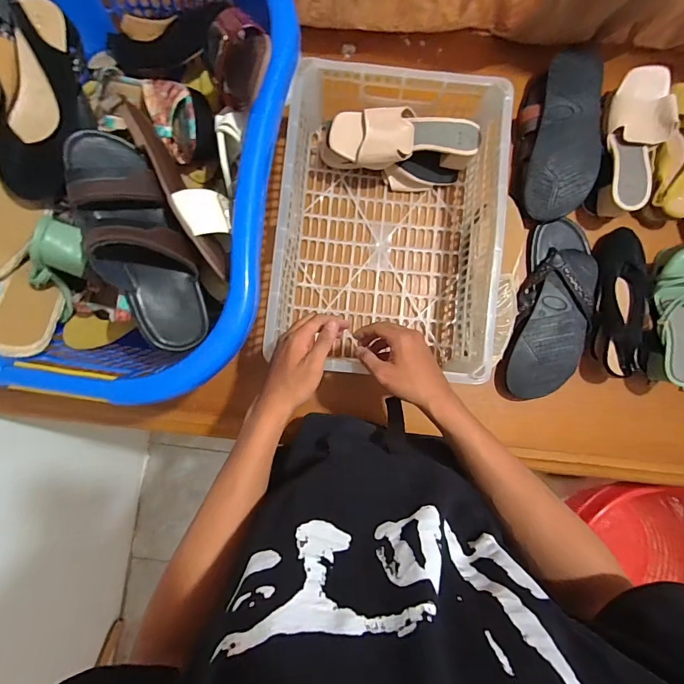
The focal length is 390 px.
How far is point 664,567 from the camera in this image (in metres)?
0.934

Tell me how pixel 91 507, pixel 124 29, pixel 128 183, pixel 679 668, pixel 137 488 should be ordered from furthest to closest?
pixel 137 488 → pixel 91 507 → pixel 124 29 → pixel 128 183 → pixel 679 668

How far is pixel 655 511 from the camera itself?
95.6cm

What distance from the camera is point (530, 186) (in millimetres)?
654

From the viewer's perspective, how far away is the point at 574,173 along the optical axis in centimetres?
62.1

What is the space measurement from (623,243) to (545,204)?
14.8 cm

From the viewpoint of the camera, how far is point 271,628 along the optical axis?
22.4cm

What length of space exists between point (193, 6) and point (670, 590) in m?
0.864

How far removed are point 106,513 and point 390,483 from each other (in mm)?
1234

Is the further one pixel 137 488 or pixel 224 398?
pixel 137 488

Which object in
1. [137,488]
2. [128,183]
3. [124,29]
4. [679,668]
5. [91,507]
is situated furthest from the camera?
[137,488]

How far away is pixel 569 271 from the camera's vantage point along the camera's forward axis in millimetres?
640

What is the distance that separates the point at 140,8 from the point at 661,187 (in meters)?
0.855

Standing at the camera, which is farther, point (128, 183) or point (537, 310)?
point (537, 310)

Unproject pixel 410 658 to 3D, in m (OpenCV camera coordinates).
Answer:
(0.036, 0.164, 0.201)

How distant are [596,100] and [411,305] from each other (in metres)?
0.428

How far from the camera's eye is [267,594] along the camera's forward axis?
0.251 metres

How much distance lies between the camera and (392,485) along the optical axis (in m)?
0.373

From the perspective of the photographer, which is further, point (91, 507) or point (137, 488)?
point (137, 488)

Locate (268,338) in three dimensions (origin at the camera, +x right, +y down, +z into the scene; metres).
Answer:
(-0.101, -0.005, 0.537)

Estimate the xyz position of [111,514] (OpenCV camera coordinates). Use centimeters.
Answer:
(-74.6, 56.0, 125.7)

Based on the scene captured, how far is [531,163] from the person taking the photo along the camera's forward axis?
65.0 centimetres

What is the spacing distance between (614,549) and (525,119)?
3.407 feet
